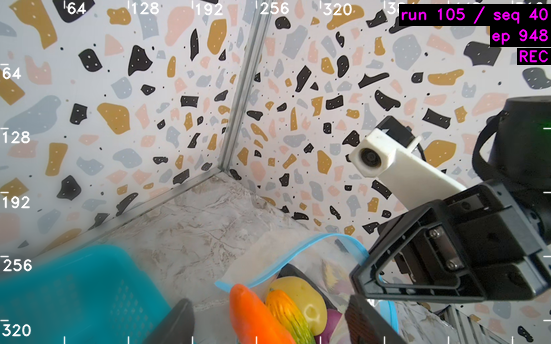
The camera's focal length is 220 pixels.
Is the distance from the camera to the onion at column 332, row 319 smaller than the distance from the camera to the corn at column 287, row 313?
No
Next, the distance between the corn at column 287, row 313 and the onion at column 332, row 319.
3.9 inches
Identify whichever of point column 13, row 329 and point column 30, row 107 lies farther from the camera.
Point column 30, row 107
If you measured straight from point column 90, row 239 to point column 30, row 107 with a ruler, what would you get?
8.7 inches
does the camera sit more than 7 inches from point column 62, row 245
Yes
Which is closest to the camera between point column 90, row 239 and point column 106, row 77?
Point column 106, row 77
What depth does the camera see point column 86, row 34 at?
11.2 inches
